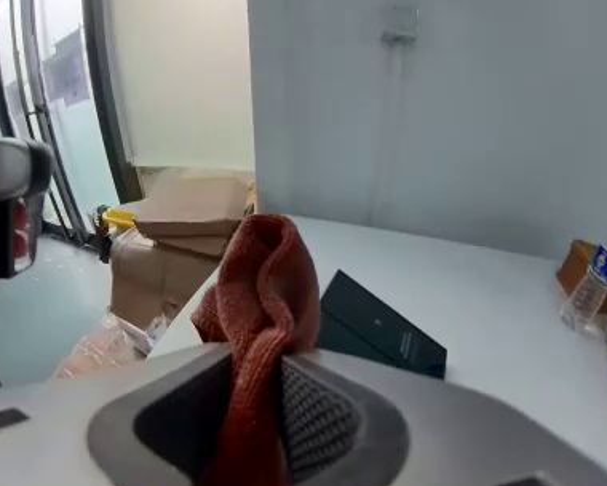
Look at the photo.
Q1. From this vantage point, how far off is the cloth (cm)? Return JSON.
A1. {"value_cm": 10.3}

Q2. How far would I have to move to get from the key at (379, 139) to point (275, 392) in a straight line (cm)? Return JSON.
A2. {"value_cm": null}

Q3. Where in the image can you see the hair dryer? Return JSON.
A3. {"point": null}

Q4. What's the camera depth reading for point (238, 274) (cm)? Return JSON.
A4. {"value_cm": 10.5}

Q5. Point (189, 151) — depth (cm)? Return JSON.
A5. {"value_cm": 98.3}

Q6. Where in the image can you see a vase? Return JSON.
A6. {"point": null}

